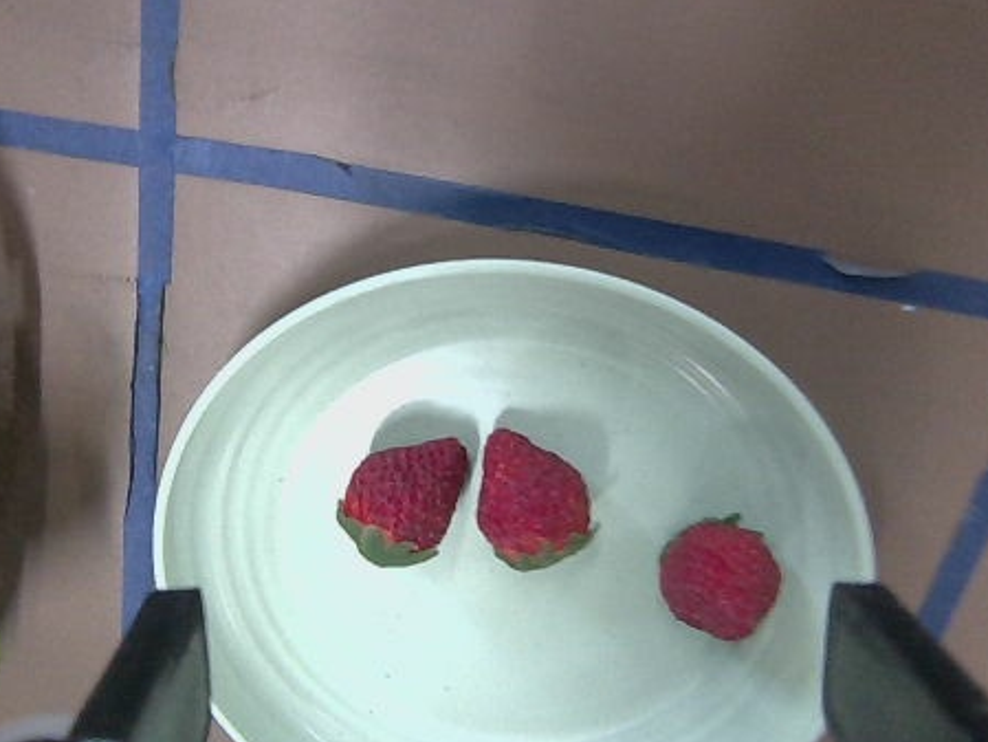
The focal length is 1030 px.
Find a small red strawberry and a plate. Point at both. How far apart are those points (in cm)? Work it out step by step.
Small red strawberry: at (405, 487), depth ≈ 26.8 cm
Plate: at (474, 707), depth ≈ 32.5 cm
Offset across the image ≈ 7.9 cm
Depth offset = 32.5 − 26.8 = 5.7 cm
Straight-line distance = √(offset across the image² + depth offset²) = √(7.9² + 5.7²) = 9.7 cm
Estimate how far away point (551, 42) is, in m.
0.246
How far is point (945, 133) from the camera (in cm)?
24.2
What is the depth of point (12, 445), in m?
0.316
